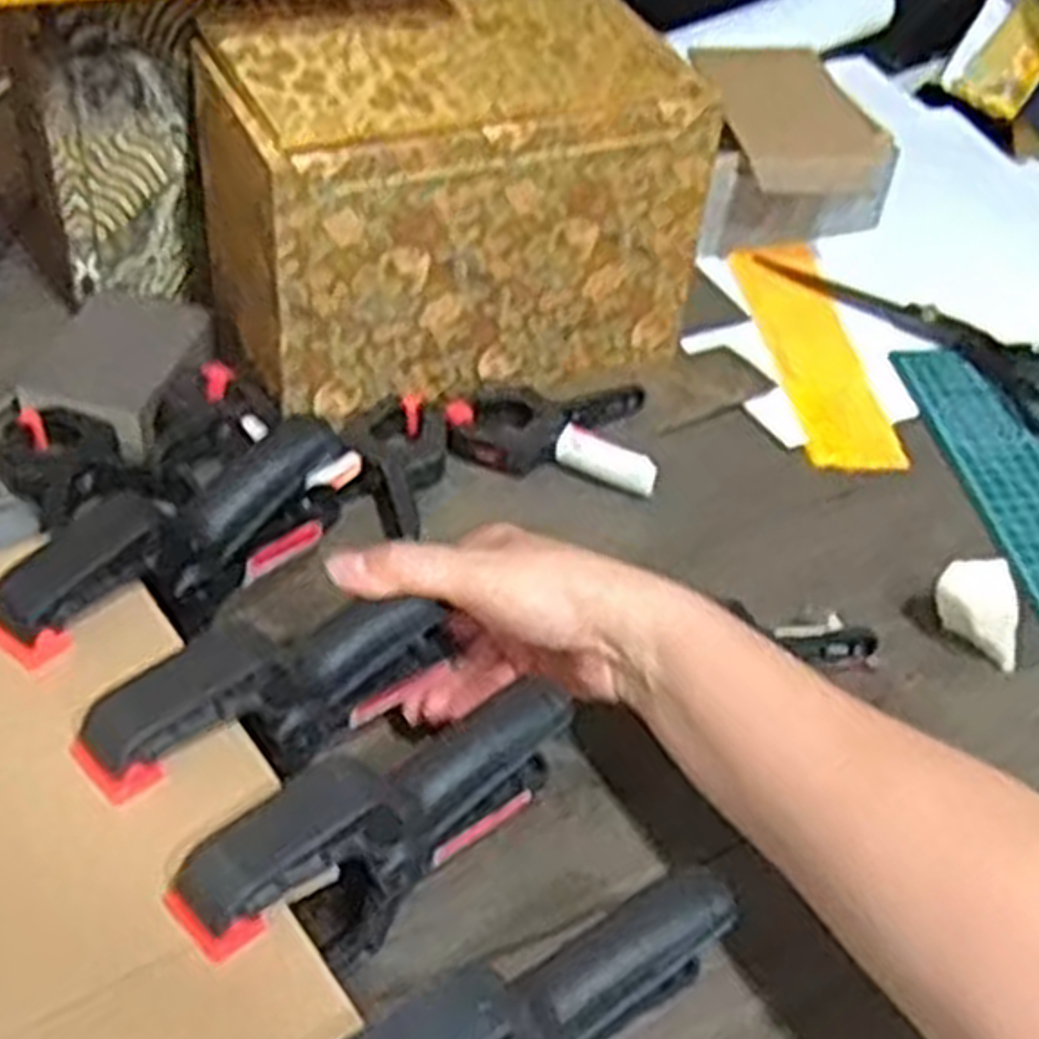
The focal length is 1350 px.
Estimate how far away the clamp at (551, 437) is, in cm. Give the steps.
Edge pixels: (456, 456), (644, 453)
Physical span ≈ 10.0 cm
Span in pixels = √((644 − 456)² + (456 − 453)²) = 188 px
Distance from the camera = focal length × physical span / span in pixels = 1350 × 10.0 / 188 = 71.8 cm
